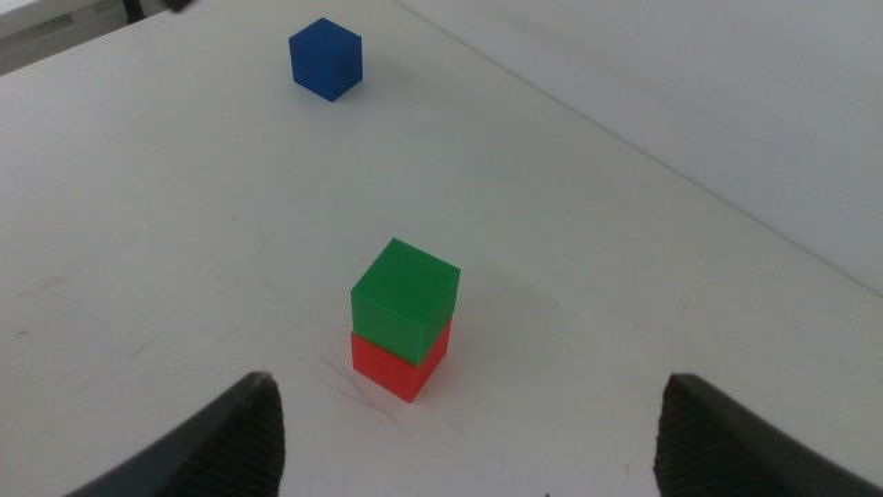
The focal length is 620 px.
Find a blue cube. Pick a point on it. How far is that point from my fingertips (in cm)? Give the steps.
Where the fingertips would meet: at (476, 413), depth ≈ 11.9 cm
Blue cube: at (327, 60), depth ≈ 59.1 cm
Forward = object depth − fingertip depth = 59.1 − 11.9 = 47.2 cm
Right of the fingertips ≈ -11.4 cm
Down from the fingertips ≈ -20.9 cm
Total distance = √(forward² + right² + down²) = √(47.2² + (-11.4)² + (-20.9)²) = 52.9 cm
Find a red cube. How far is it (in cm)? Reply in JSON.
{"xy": [398, 365], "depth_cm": 41.2}
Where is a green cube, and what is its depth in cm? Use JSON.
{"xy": [403, 300], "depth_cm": 37.8}
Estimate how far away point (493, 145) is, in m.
0.608
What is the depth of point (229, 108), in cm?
60.3
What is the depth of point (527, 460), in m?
0.427
